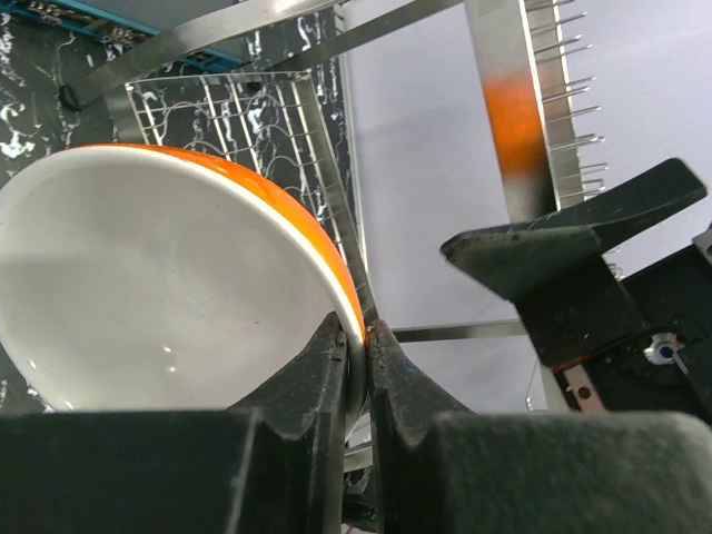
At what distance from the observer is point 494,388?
2.599 ft

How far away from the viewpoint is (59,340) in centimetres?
15.2

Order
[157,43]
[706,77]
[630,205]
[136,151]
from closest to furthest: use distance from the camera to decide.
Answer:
[136,151]
[630,205]
[157,43]
[706,77]

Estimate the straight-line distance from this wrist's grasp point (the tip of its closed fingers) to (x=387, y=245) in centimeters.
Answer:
73.4

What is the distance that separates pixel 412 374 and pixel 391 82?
0.857 meters

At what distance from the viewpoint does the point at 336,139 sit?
806 mm

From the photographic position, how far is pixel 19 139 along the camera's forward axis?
1.249 ft

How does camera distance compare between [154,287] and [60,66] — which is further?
[60,66]

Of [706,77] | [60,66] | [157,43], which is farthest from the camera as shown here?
[706,77]

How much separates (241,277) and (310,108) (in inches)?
24.11

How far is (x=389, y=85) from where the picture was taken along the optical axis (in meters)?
0.875

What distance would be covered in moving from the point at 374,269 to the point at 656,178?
686mm

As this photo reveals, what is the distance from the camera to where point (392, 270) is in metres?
0.874

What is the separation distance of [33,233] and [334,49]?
0.508 meters

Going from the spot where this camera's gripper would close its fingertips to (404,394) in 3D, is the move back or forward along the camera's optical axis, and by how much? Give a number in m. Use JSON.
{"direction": "back", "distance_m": 0.062}

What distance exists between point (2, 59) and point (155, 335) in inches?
13.78

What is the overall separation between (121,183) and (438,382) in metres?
0.775

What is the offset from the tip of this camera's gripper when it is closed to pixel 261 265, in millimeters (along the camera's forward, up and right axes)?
(1, 20, -30)

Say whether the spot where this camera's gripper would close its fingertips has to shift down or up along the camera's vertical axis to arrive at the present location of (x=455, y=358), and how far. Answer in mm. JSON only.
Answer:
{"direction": "down", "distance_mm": 139}

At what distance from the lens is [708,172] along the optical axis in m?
0.640

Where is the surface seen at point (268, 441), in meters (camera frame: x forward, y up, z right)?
(0.039, -0.014, -0.007)

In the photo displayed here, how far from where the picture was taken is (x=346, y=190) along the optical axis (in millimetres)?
815

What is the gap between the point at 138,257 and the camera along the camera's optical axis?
152 millimetres

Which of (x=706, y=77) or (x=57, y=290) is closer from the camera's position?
(x=57, y=290)

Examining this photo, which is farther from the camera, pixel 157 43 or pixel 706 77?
pixel 706 77

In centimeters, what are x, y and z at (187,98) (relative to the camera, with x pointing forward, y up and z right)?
(53.7, 18.7, -18.7)

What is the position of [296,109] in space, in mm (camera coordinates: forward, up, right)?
(716, 233, -88)
